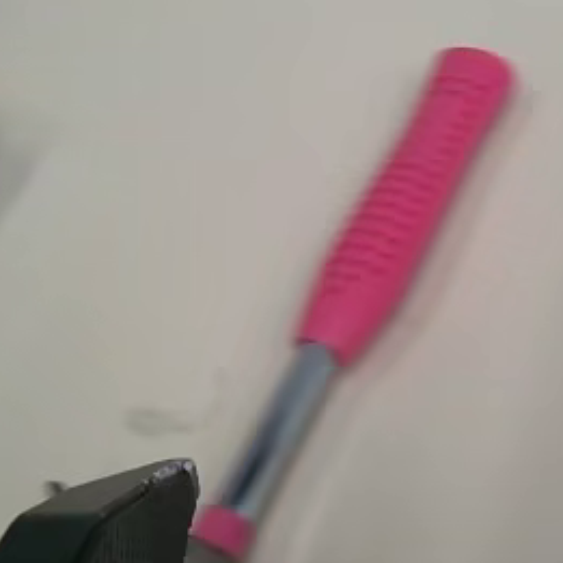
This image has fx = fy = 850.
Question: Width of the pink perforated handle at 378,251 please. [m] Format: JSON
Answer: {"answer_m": 0.019}

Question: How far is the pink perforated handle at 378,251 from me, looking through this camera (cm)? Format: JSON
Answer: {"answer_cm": 20.3}

